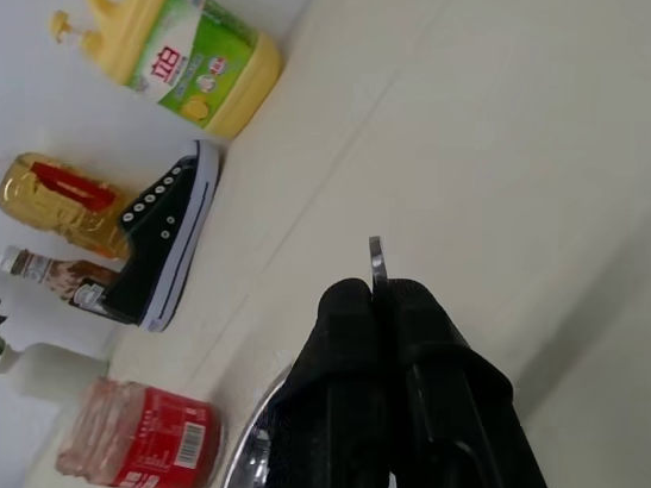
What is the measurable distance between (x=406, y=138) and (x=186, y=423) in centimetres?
21.8

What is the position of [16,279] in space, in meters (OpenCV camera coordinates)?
(-0.489, 0.056, 0.727)

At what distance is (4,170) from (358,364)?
2.260 ft

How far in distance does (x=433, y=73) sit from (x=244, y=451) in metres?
0.22

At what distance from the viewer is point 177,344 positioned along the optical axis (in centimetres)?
46.4

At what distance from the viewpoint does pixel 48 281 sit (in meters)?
0.64

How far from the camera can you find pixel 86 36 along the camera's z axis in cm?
55.2

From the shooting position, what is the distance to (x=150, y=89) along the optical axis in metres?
0.58

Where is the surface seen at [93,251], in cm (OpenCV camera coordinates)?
(-32.5, 1.1, 65.0)

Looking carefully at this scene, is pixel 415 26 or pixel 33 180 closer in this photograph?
pixel 415 26

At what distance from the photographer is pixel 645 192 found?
0.13 meters

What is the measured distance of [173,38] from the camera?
0.53 meters

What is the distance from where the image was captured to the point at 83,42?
0.55m

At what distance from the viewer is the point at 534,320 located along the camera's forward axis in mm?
140

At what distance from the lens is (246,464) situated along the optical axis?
0.655 ft

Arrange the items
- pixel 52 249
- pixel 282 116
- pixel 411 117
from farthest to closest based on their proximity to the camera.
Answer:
pixel 52 249
pixel 282 116
pixel 411 117

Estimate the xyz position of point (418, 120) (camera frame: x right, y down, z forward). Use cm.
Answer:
(5.1, -6.7, 25.7)

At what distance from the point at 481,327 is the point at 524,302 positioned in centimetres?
1.7

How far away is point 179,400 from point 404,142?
0.21 metres

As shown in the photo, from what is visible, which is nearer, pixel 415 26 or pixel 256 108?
pixel 415 26

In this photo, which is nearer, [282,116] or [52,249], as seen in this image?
[282,116]

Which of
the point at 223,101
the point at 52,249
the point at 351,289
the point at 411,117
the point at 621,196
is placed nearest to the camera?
the point at 351,289

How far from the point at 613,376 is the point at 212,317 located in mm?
342
